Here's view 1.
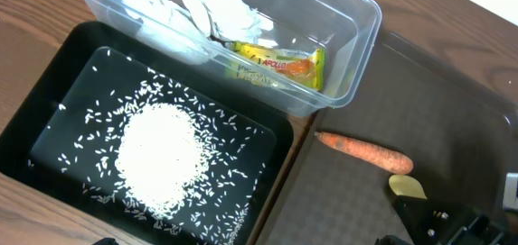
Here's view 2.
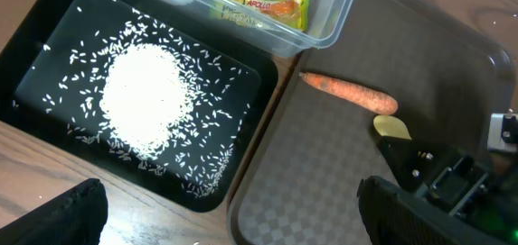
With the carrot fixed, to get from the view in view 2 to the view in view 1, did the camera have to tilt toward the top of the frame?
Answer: yes
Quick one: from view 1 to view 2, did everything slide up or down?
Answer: up
